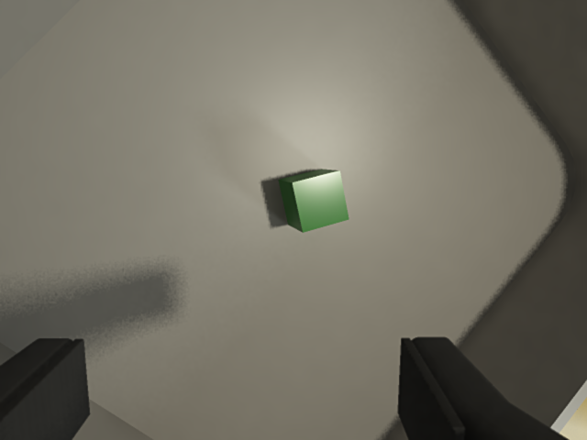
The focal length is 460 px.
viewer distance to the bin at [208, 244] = 20.9cm
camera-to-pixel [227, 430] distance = 22.5cm
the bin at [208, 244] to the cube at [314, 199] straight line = 5.3cm
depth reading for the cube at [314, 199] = 19.8cm
